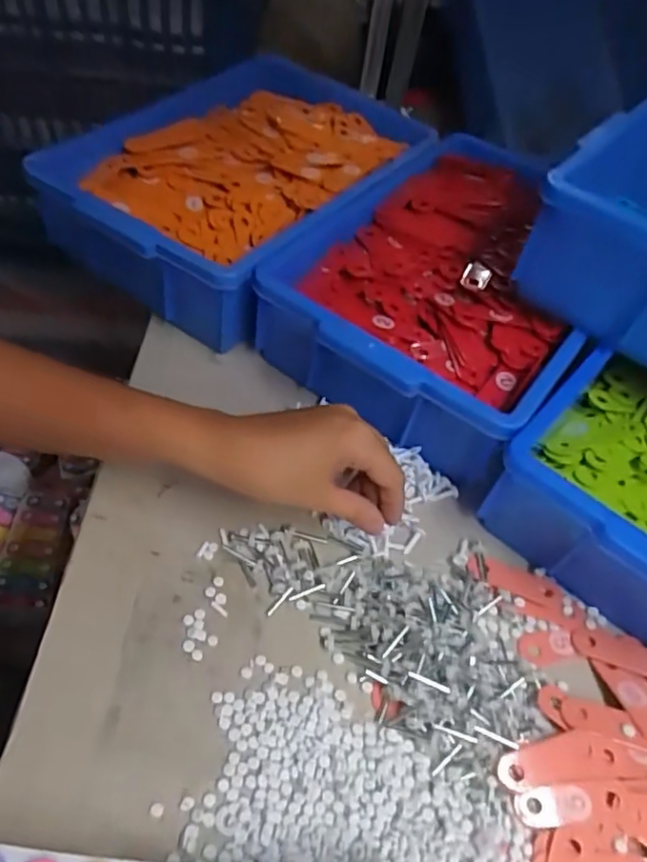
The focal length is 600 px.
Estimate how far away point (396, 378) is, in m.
0.510
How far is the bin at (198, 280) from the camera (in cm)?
60.9
